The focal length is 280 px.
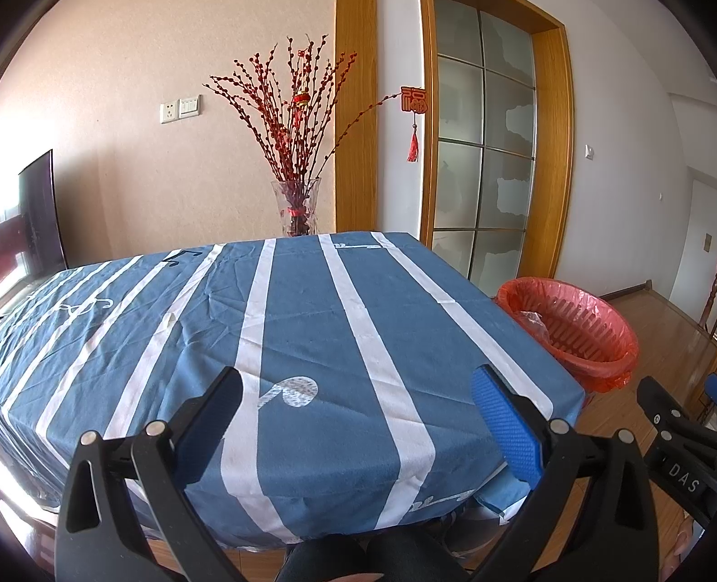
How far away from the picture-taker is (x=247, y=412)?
8.23 inches

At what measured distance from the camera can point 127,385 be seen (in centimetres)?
20.8

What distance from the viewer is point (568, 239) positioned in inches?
55.96

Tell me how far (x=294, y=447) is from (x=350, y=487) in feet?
0.172

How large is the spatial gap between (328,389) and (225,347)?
13.4cm

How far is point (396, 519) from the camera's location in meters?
0.224

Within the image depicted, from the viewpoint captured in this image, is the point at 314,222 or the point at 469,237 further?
the point at 469,237

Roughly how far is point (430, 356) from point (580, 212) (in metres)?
1.852

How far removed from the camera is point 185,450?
2.35 inches

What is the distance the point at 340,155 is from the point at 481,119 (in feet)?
3.137

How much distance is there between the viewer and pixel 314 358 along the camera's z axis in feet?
0.912

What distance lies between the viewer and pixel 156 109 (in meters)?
0.684

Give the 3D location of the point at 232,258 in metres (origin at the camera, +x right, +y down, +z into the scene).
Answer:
(-0.266, -0.068, 0.545)

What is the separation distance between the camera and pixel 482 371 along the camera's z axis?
102 millimetres

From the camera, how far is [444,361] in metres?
0.275

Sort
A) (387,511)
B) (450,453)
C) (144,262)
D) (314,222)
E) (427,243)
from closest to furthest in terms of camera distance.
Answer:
(450,453) < (387,511) < (144,262) < (314,222) < (427,243)

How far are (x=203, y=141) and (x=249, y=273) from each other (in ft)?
2.394

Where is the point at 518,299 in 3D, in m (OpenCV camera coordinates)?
(0.297, 0.015, 0.458)

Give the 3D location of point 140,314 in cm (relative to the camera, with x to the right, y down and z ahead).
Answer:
(-33.7, 3.6, 33.4)

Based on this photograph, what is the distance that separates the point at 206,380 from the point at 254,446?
0.094 meters

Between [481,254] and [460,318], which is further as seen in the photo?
[481,254]

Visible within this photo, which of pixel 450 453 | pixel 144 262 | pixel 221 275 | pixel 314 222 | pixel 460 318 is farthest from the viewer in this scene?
pixel 314 222

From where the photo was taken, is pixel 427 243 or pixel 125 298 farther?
pixel 427 243
